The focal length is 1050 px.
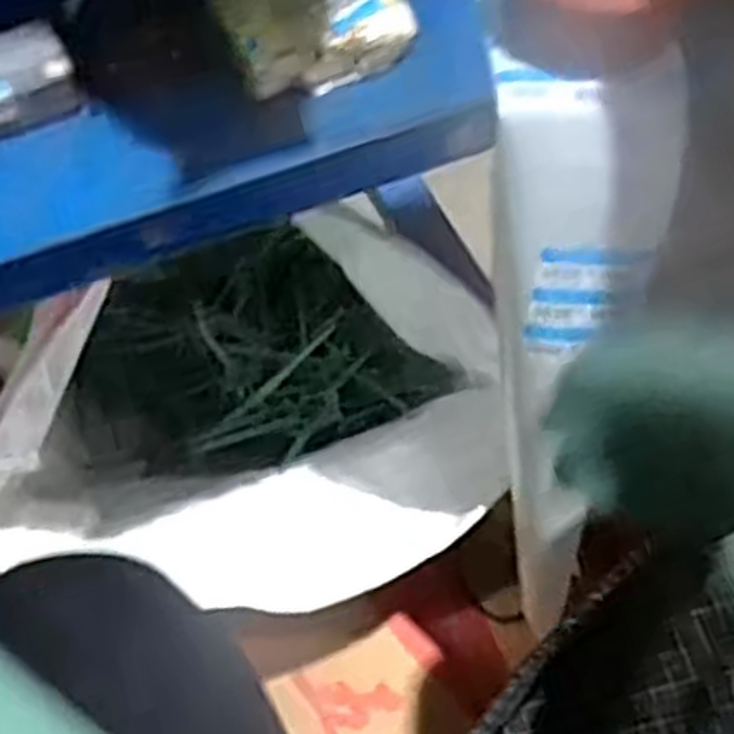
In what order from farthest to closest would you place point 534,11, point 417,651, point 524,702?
point 417,651, point 524,702, point 534,11

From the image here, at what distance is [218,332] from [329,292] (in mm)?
123

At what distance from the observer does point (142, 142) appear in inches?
22.09

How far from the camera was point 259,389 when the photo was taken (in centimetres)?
101.7

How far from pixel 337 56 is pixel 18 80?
0.554ft

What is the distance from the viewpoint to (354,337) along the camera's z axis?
1043 millimetres

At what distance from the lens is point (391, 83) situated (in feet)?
1.902

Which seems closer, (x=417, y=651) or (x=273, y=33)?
(x=273, y=33)

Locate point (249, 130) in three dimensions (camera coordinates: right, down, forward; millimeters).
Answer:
(-64, -129, 567)

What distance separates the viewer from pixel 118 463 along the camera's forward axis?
117.0 centimetres

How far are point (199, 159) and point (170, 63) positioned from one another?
0.068m

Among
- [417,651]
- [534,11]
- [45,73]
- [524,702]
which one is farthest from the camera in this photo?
[417,651]

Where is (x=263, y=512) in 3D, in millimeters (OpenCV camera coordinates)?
(-88, 123, 890)

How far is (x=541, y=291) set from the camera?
2.083 ft

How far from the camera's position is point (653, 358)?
0.280 metres

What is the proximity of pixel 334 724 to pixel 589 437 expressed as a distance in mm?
678

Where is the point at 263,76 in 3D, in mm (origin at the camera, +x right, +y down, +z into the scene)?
(-56, -155, 558)

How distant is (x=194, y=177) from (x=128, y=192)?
36 mm

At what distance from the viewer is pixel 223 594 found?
79.0 centimetres

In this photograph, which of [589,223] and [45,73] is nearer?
[45,73]

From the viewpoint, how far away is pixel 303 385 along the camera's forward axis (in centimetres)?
101.7

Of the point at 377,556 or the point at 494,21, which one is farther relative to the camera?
the point at 377,556

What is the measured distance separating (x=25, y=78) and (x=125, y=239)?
0.098 meters
